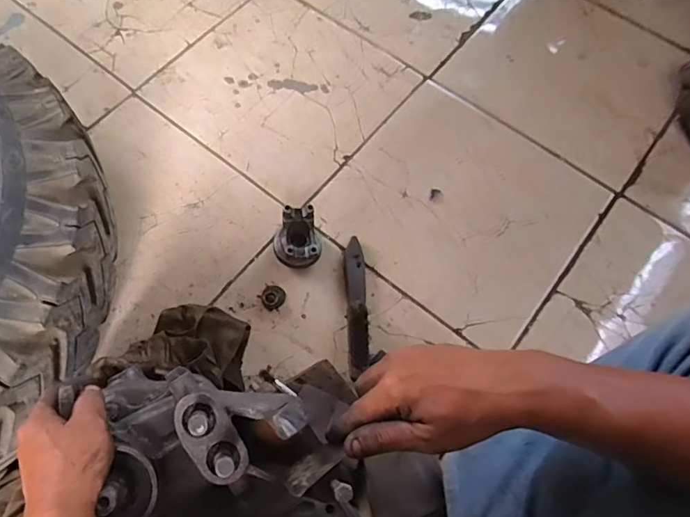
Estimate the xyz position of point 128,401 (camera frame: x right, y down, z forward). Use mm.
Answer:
(-228, 150, 500)

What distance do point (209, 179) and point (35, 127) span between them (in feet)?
0.962

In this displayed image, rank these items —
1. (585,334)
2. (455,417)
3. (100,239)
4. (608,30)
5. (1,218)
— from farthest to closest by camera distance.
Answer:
1. (608,30)
2. (585,334)
3. (100,239)
4. (1,218)
5. (455,417)

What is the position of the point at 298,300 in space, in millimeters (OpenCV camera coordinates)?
(-77, 66, 790)

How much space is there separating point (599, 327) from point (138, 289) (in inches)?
28.79

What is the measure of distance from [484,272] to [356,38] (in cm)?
54.1

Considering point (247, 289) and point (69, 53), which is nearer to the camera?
point (247, 289)

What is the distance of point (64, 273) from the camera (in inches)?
22.47

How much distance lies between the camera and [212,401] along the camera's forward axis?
414 mm

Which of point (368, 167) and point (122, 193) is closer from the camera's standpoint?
point (122, 193)

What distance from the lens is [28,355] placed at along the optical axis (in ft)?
1.738

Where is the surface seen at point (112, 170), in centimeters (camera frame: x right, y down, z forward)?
(-40.6, -15.4, 83.1)

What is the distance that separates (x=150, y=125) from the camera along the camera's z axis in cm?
88.4

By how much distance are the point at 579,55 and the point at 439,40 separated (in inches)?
11.04

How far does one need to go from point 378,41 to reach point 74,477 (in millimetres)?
962

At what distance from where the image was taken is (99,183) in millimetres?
667

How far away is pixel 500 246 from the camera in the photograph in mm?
857

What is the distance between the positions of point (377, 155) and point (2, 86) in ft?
1.963

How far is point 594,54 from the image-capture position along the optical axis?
1088 mm

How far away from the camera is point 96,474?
347 millimetres

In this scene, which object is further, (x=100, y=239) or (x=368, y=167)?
(x=368, y=167)

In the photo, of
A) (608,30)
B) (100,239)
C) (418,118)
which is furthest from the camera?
(608,30)

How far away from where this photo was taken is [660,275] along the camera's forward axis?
2.932ft
